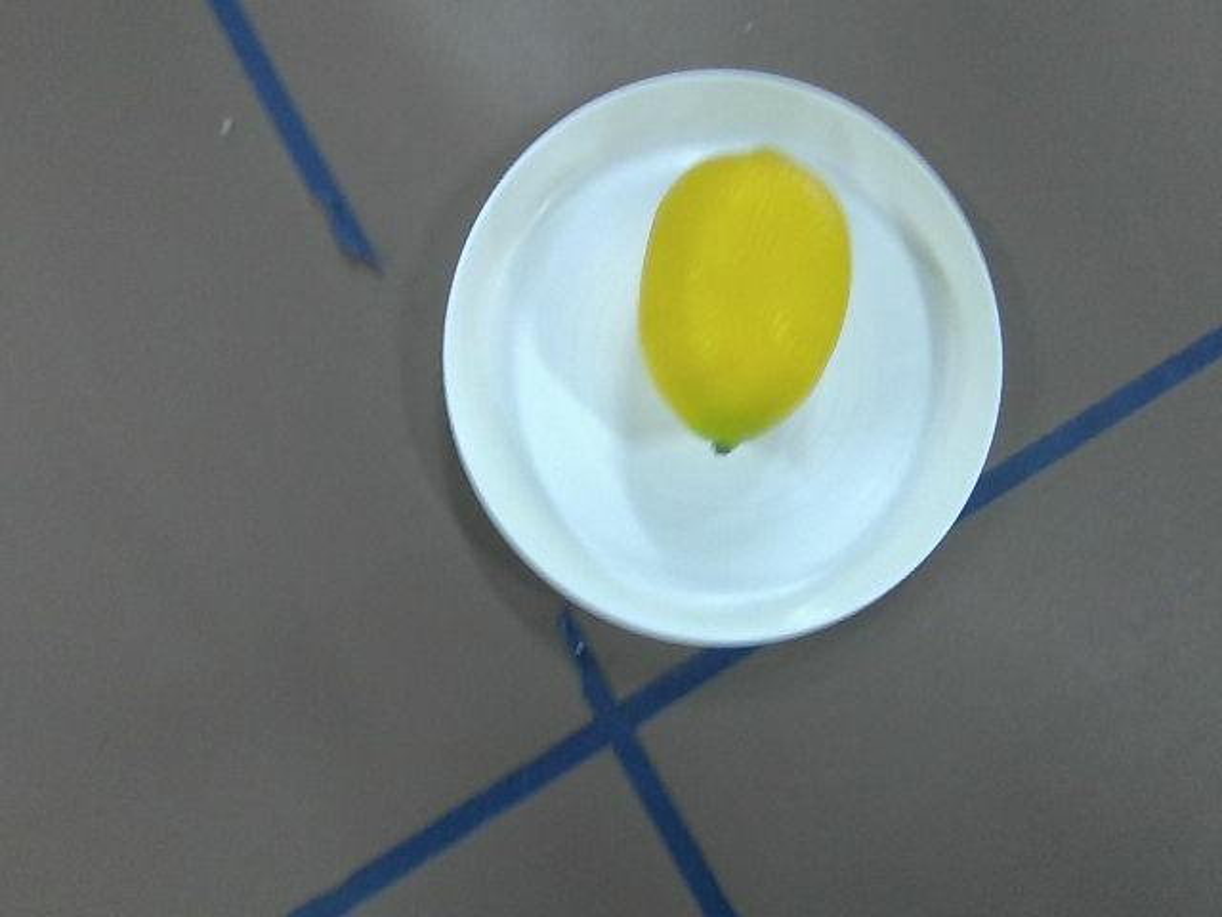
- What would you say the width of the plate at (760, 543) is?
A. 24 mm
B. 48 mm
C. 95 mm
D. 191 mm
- D
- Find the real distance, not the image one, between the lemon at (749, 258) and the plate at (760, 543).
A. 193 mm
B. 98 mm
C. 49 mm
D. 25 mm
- B
